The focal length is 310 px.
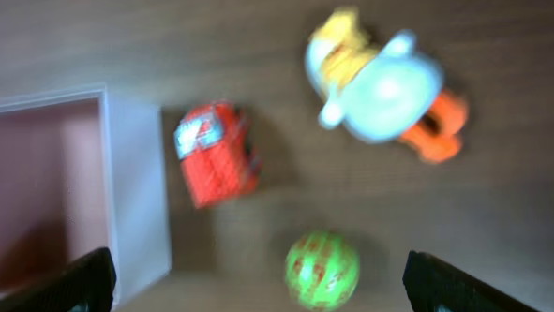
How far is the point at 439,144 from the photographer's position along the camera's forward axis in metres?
0.271

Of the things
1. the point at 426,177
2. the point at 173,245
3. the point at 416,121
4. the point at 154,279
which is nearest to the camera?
the point at 416,121

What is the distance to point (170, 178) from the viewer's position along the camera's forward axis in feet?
1.141

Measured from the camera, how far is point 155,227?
324mm

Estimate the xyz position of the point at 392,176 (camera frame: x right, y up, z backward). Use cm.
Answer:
(11.4, -2.0, -30.5)

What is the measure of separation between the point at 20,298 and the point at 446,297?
9.6 cm

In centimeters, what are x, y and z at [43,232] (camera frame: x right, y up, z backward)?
(-29.9, -9.8, -37.7)

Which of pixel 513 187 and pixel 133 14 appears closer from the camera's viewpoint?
pixel 513 187

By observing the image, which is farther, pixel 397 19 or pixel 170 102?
pixel 170 102

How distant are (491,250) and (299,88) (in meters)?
0.240

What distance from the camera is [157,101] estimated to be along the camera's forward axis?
353mm

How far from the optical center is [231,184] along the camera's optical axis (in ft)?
0.873

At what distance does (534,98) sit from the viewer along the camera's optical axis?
28.5 cm

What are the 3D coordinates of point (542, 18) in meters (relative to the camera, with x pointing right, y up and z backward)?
(0.245, 0.127, -0.285)

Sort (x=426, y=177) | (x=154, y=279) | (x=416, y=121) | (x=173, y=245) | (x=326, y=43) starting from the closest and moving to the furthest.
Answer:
(x=416, y=121) < (x=326, y=43) < (x=426, y=177) < (x=154, y=279) < (x=173, y=245)

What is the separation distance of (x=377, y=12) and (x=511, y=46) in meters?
0.127

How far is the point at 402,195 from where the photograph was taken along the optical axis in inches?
11.93

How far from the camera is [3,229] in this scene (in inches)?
13.46

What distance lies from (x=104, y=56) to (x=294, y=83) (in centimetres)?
24.2

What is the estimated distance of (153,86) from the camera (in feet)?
1.161

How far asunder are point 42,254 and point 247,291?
0.895 feet

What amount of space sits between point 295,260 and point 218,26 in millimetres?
262

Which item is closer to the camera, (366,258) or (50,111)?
(366,258)
